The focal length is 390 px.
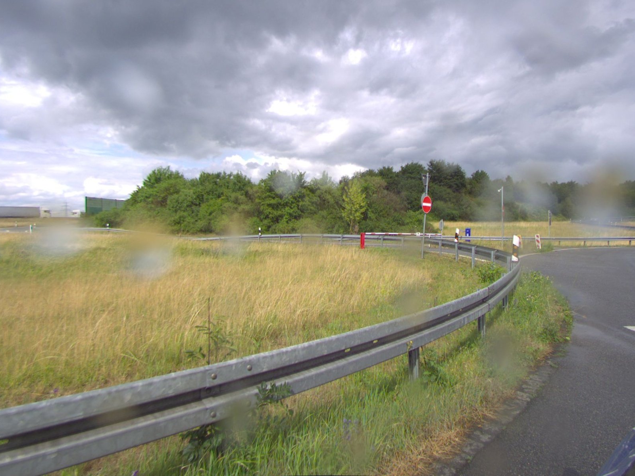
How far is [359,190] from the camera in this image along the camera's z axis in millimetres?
50058

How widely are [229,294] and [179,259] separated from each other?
1522 centimetres

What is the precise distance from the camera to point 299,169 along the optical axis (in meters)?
51.6

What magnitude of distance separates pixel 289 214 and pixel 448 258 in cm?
3548

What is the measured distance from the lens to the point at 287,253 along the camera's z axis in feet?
74.3

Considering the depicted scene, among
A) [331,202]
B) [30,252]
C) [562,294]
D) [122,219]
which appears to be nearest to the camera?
[562,294]

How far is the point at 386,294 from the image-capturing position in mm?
9378

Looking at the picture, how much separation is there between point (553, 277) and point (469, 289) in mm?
2200

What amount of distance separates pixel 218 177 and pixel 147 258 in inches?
1664

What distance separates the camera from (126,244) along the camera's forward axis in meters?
28.3

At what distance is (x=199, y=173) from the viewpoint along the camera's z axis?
230 ft

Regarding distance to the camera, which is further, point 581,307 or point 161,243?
point 161,243

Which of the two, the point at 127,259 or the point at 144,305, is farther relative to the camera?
the point at 127,259

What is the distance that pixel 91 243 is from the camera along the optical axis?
89.7 feet

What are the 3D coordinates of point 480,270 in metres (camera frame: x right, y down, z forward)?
(5.58, 1.07, 13.32)

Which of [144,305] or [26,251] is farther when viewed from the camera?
[26,251]

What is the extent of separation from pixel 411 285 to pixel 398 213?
131ft

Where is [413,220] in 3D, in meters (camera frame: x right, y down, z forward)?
(12.07, -2.09, 49.09)

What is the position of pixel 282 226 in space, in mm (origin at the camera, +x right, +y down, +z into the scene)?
(-4347, -1371, 49509)

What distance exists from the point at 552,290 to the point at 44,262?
21.4m

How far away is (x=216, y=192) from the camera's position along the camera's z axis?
6078cm

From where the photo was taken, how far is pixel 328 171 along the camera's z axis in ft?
180

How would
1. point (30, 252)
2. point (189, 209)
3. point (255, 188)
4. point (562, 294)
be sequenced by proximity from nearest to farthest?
1. point (562, 294)
2. point (30, 252)
3. point (255, 188)
4. point (189, 209)
